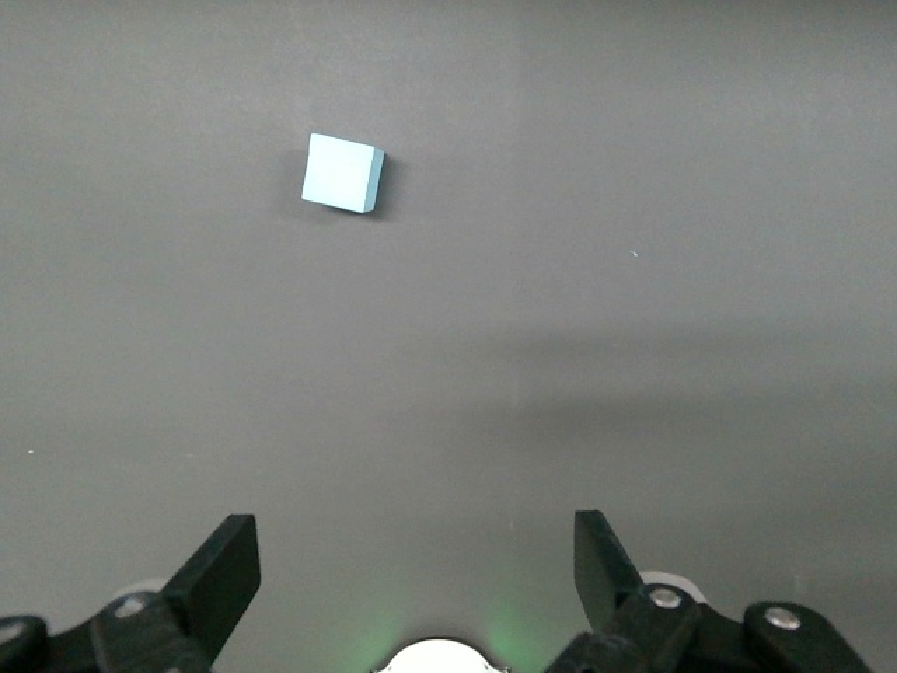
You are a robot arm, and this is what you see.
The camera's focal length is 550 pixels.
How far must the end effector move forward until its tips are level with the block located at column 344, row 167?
It's 13.2 in.
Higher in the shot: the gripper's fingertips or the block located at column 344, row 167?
The block located at column 344, row 167 is higher in the shot.
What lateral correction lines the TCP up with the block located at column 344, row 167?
Roughly 3.4 in to the left for the block located at column 344, row 167.
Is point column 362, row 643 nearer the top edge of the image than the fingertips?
No.
